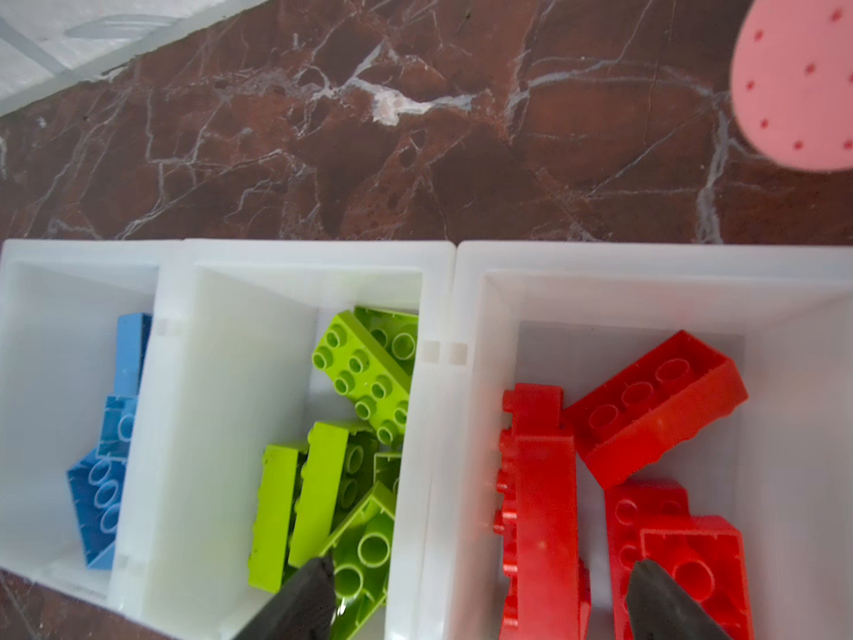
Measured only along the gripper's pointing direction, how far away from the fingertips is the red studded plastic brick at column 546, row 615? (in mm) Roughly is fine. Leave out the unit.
15
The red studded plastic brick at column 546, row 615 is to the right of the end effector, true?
yes
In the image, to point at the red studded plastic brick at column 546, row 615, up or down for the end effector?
down
